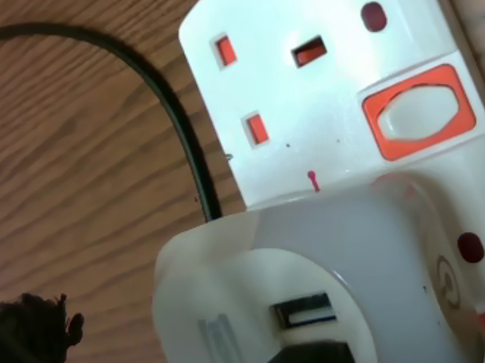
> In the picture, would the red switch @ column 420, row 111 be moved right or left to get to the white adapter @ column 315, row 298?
Left.
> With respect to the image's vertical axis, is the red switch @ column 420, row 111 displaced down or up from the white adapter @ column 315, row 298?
Up.
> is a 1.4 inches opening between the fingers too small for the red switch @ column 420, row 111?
No.
